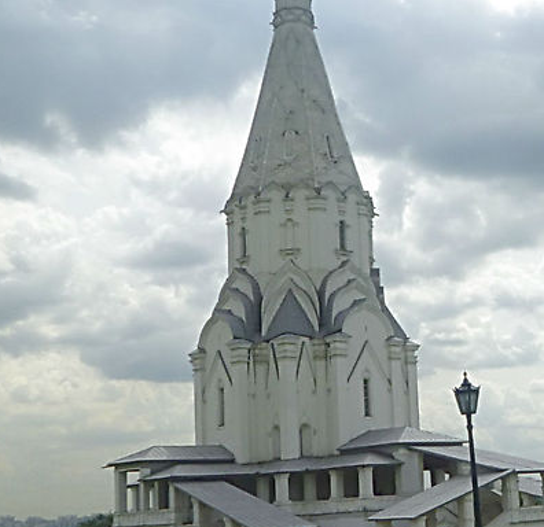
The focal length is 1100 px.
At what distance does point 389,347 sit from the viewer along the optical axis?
49.8 m

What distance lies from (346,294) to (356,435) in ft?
20.3

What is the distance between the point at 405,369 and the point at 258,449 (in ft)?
26.3

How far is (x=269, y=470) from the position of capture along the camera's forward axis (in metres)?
45.4

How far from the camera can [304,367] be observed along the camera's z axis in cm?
4765

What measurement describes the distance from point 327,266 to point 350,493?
403 inches

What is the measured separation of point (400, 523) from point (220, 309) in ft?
43.4

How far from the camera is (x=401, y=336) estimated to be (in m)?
50.5

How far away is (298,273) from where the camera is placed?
49175mm

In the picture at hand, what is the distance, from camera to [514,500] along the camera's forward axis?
134 ft

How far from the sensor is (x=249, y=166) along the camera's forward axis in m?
51.5

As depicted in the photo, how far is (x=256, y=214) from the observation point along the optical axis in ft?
165

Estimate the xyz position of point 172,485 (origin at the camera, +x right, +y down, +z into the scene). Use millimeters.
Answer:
(-3820, 8580, 43043)

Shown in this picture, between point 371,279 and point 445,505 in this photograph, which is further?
point 371,279

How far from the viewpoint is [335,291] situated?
4892 cm

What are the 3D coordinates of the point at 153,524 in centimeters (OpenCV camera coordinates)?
(-457, 1014, 4319)

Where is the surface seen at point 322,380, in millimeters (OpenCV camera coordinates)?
(2197, 5100, 47890)

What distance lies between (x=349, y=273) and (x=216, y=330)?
21.4ft

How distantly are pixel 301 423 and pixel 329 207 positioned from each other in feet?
31.9
